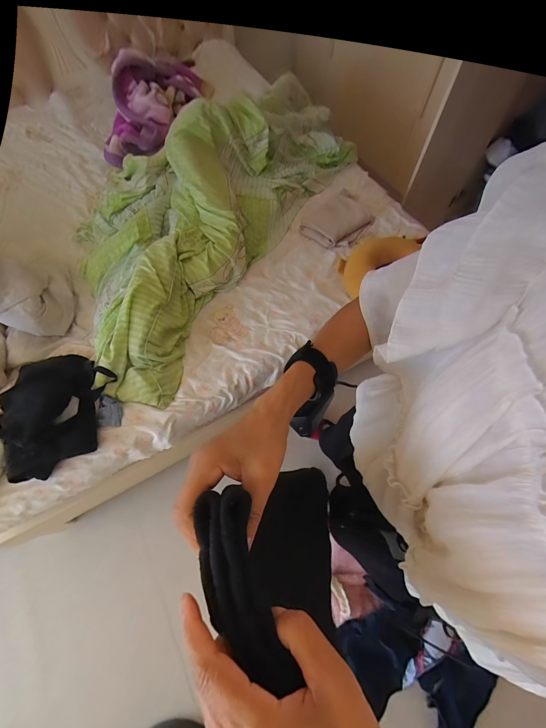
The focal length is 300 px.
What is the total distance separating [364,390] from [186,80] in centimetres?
167.4

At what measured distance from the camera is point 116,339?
798mm

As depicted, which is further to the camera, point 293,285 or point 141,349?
point 293,285

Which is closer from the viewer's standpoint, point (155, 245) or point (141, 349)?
point (141, 349)

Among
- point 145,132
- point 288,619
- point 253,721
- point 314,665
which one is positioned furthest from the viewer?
point 145,132

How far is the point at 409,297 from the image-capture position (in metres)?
0.243

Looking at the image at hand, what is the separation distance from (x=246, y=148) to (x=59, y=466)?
116.3 centimetres

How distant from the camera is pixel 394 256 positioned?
0.960 m

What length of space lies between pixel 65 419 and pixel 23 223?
0.935m

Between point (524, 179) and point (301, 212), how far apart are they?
3.399ft

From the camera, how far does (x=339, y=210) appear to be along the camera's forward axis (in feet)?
3.351

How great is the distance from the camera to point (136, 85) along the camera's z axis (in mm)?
1262

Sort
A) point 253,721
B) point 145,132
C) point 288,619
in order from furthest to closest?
point 145,132, point 288,619, point 253,721

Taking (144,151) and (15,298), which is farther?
(144,151)

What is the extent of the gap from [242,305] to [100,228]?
0.598m

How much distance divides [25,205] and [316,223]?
3.913 feet

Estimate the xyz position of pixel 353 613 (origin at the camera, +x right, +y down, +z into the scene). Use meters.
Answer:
(0.252, 0.785, 0.933)

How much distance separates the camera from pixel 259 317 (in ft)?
3.104

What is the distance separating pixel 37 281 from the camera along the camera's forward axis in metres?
0.947

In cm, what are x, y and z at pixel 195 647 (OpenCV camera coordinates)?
(-4.2, 15.6, 16.3)

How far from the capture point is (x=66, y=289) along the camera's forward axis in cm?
100.1

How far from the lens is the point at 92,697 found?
1736 millimetres

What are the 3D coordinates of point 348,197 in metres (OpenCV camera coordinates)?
(0.292, -0.648, 1.157)
